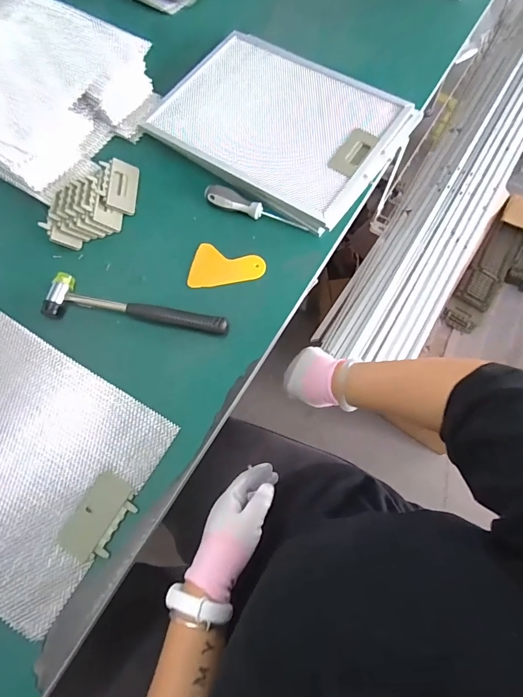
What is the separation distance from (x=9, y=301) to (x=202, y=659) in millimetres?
481

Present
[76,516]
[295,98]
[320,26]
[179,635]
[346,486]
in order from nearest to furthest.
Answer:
[179,635] → [76,516] → [346,486] → [295,98] → [320,26]

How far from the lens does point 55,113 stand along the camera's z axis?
54.9cm

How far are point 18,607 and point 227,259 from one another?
0.46 meters

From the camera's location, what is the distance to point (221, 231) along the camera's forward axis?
0.56 metres

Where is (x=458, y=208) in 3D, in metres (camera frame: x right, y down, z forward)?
(0.372, -0.264, 0.728)

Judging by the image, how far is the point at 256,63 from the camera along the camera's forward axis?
2.056 feet

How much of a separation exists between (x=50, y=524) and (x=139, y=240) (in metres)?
0.38

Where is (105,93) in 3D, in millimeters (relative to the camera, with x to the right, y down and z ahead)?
(-229, -374, 564)

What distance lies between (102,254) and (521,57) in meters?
0.99

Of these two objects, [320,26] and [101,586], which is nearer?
[101,586]

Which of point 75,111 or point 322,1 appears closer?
point 75,111

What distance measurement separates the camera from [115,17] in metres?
0.70

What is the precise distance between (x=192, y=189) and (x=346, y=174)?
23.0 cm

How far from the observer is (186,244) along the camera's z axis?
55.7 cm

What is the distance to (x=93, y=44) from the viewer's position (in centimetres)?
56.1

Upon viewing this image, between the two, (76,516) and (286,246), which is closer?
(76,516)

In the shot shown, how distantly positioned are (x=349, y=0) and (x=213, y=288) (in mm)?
644

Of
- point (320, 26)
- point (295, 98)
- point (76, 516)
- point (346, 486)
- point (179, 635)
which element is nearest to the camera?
point (179, 635)

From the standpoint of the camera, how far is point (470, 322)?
948 millimetres

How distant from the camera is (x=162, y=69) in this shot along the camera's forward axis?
64.8cm

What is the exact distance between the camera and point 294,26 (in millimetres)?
706

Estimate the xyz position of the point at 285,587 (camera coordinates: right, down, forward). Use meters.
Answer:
(0.019, 0.192, 0.309)
